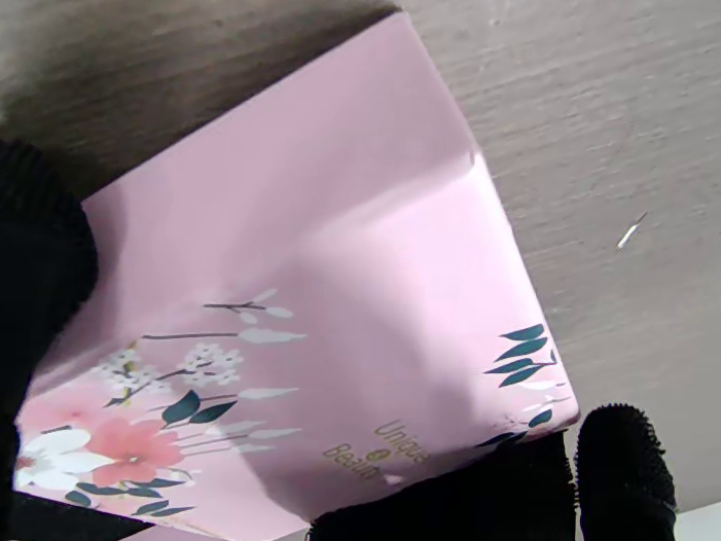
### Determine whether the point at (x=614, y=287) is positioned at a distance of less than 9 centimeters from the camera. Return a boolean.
false

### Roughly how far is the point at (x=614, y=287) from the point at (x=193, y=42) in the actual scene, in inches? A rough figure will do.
Close to 5 inches.

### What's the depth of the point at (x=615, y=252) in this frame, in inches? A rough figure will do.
Maybe 5 inches.

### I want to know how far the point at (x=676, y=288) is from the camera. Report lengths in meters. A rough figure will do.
Its depth is about 0.16 meters.

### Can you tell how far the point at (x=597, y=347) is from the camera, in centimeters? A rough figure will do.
That's 18 centimeters.

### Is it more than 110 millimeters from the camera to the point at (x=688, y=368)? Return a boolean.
true

